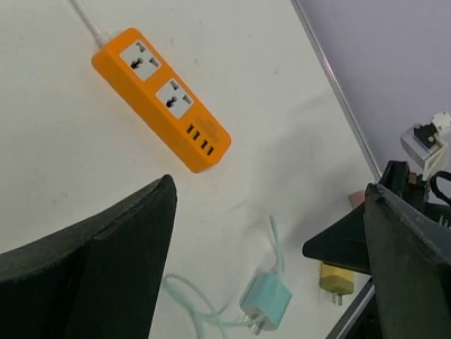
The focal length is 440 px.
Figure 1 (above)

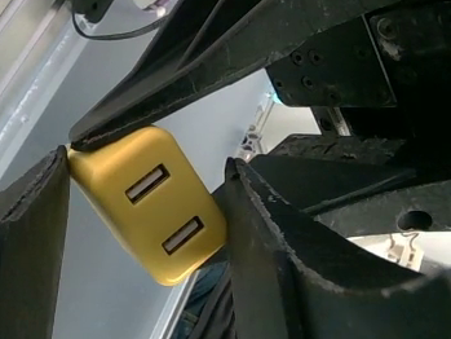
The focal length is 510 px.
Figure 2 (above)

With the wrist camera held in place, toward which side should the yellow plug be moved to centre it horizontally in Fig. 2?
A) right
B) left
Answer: A
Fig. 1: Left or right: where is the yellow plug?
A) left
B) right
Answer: B
